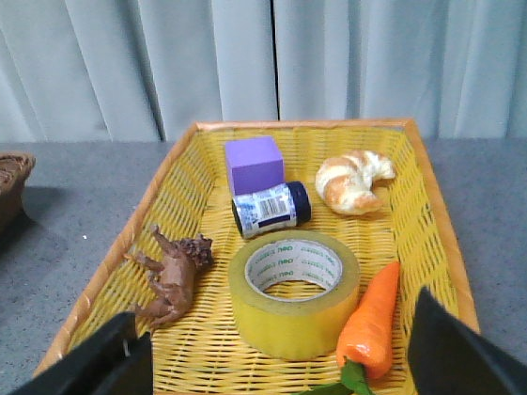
Query: Say the depth of the toy animal seen at (172, 273).
Result: Approximately 41.7 centimeters.
Query: Say the depth of the bottle seen at (270, 210).
Result: Approximately 48.0 centimeters.
Query: Say the depth of the carrot seen at (373, 321).
Result: Approximately 34.8 centimeters.
Query: Say the depth of the yellow basket seen at (440, 273).
Result: Approximately 37.2 centimeters.
Query: Side of the carrot seen at (373, 321) with respect to the end effector: left or right?
Result: Should be right.
